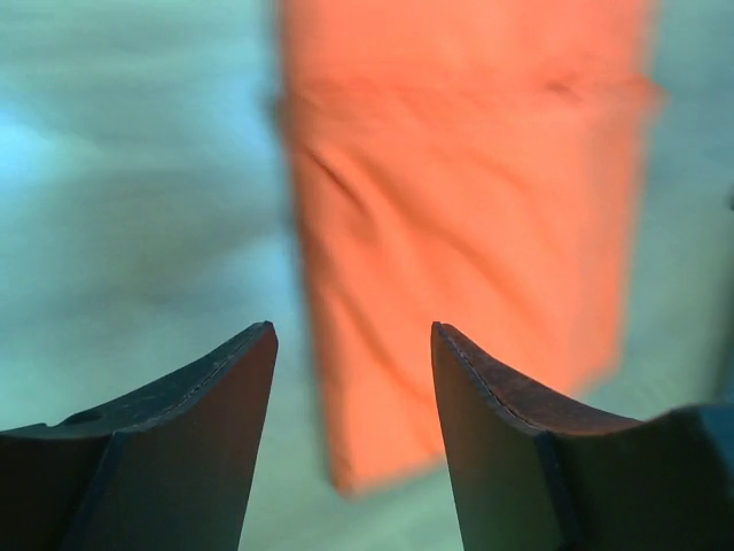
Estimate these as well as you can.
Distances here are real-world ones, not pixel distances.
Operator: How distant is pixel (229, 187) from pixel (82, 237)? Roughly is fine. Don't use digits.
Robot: Six centimetres
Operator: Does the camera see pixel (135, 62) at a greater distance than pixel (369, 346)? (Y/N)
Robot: N
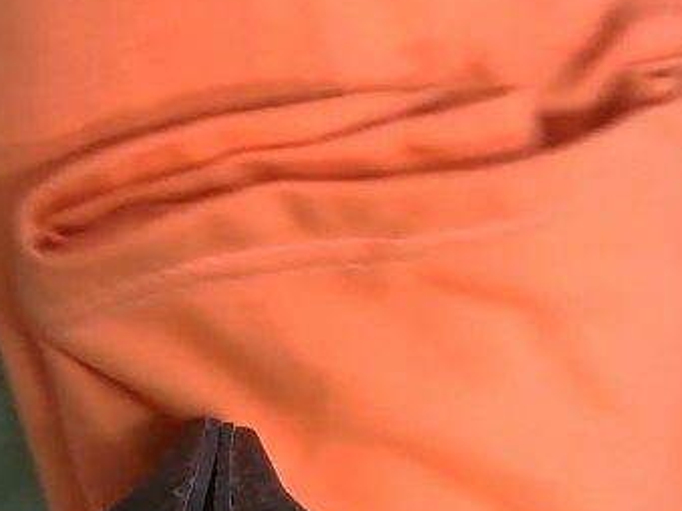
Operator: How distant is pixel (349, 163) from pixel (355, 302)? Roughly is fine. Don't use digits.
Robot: Three centimetres
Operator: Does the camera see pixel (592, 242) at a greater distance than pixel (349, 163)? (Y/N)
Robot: Y
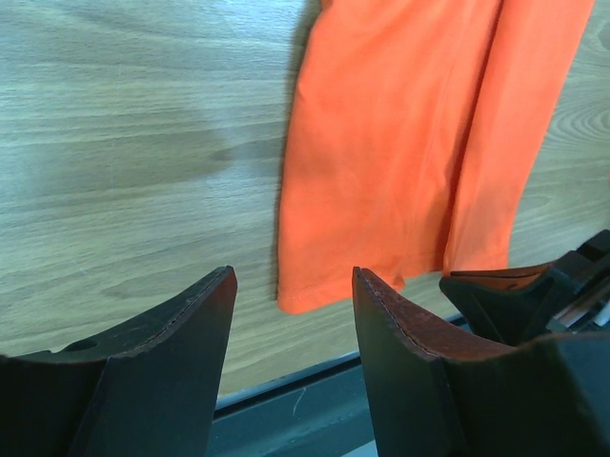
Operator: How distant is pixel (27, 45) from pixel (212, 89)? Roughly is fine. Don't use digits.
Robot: Seven centimetres
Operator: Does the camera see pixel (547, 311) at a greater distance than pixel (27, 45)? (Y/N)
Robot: Y
